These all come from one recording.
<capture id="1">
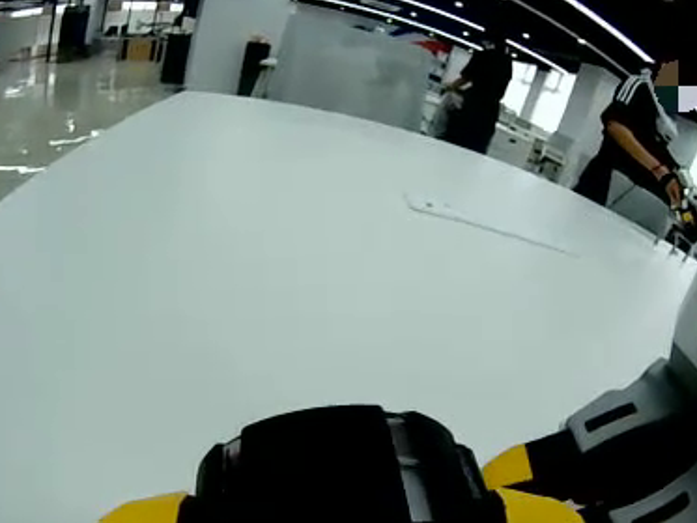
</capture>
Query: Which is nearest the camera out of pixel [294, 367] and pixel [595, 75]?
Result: pixel [294, 367]
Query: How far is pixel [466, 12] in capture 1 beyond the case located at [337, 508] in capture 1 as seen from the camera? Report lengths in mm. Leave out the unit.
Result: 4870
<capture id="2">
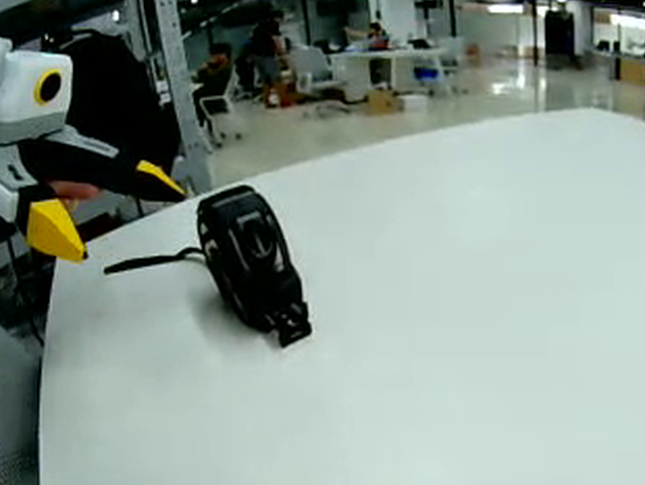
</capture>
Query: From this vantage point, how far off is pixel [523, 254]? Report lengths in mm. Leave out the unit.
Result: 322
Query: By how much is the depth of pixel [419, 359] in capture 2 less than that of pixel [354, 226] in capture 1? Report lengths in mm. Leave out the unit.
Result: 156
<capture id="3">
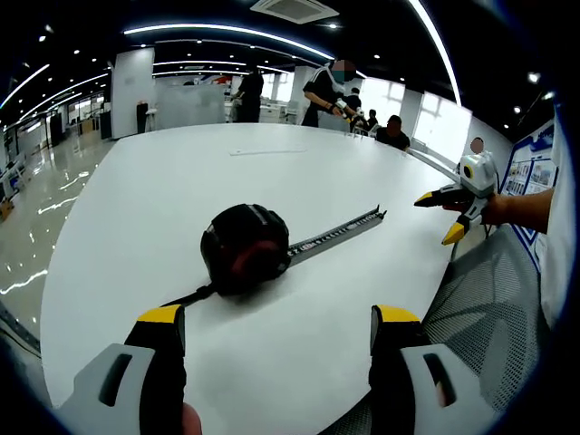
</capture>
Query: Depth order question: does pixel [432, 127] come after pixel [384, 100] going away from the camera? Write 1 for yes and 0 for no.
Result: 0
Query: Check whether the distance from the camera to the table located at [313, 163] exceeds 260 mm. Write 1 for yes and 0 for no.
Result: 1
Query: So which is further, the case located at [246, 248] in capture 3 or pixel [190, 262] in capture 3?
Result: pixel [190, 262] in capture 3
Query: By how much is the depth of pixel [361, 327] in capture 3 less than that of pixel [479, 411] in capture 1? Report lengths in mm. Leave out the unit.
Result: 45
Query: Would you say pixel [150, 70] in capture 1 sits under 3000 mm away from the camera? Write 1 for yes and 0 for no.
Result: 0
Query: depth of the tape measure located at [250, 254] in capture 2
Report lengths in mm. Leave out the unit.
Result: 287
